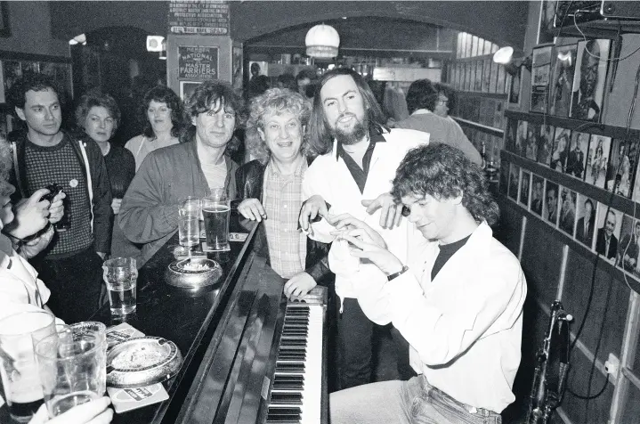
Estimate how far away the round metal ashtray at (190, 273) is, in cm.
166.1
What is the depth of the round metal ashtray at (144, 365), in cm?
114.4
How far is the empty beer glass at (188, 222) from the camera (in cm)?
194.4
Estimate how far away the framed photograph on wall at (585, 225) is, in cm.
303.7
